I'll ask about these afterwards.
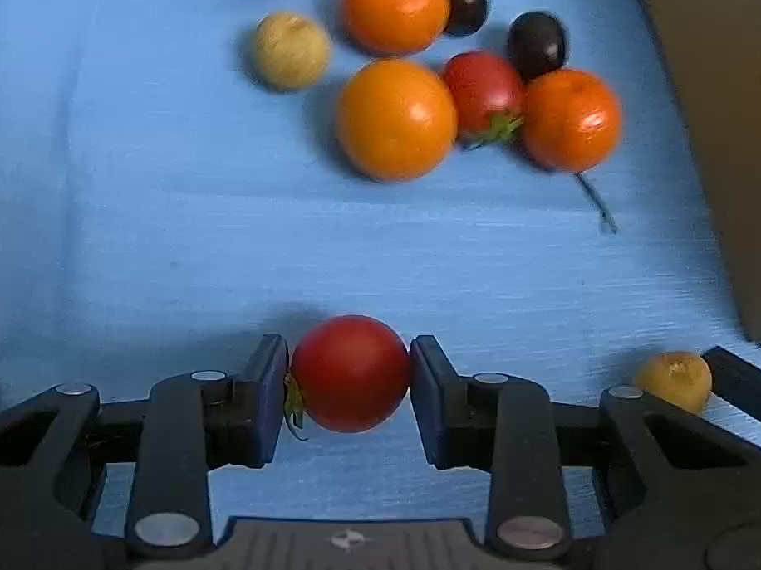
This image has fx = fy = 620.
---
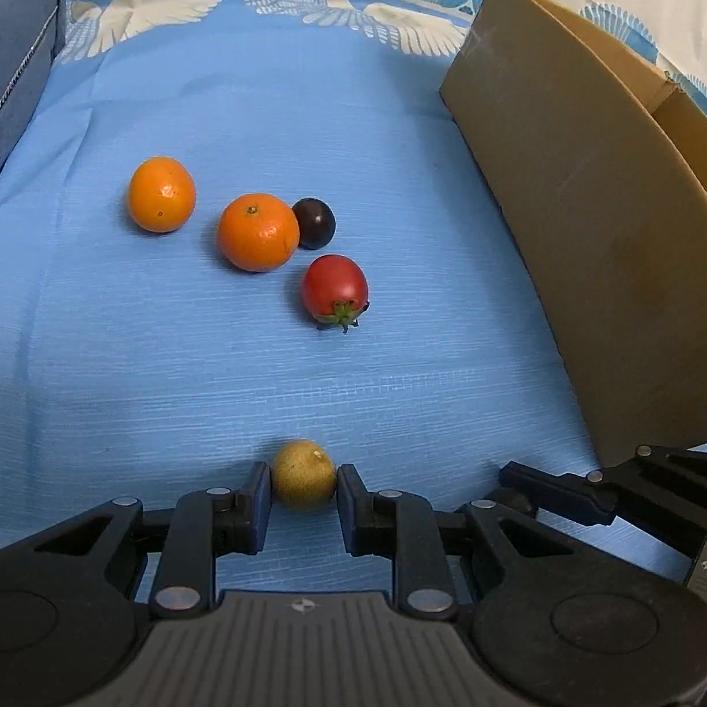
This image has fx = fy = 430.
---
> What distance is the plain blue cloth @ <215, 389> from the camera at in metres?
Relative to the camera, the plain blue cloth @ <215, 389> sits at a depth of 0.185m.
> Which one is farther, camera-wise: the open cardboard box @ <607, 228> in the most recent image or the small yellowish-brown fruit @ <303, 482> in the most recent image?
Of the open cardboard box @ <607, 228> in the most recent image and the small yellowish-brown fruit @ <303, 482> in the most recent image, the one sitting further away is the open cardboard box.
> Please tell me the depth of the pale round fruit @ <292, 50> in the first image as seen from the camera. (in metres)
The depth of the pale round fruit @ <292, 50> in the first image is 0.203m.
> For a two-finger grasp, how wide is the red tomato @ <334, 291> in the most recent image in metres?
A gripper closing on the red tomato @ <334, 291> in the most recent image needs an opening of about 0.032m.
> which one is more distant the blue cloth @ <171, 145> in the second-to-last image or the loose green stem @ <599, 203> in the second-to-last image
Comparing how far the blue cloth @ <171, 145> in the second-to-last image and the loose green stem @ <599, 203> in the second-to-last image are from the camera, the farther is the loose green stem.
